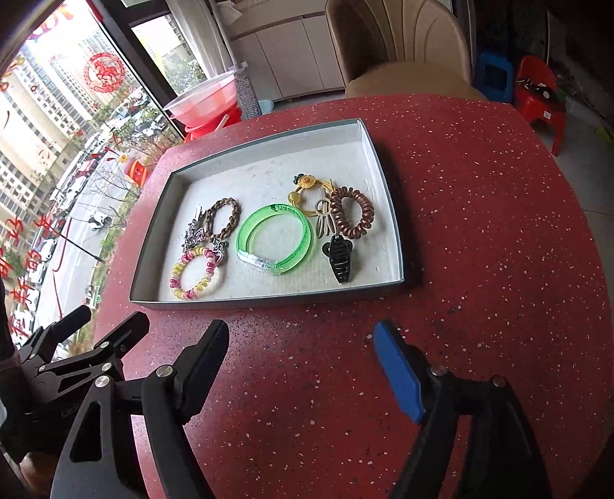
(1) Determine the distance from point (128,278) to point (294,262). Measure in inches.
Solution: 10.9
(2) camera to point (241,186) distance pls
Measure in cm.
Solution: 29.3
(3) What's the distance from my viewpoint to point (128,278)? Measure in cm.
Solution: 29.8
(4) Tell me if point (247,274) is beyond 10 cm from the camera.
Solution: yes
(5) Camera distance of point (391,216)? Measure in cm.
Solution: 18.6
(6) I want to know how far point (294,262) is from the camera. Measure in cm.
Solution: 21.7
